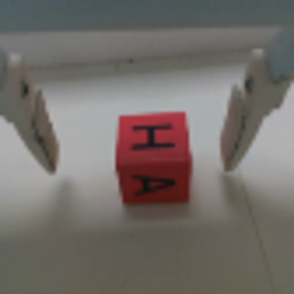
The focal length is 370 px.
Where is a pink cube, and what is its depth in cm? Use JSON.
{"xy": [152, 159], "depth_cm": 16.1}
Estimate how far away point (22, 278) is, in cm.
16.4
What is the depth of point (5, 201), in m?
0.192
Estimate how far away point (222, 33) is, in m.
0.261
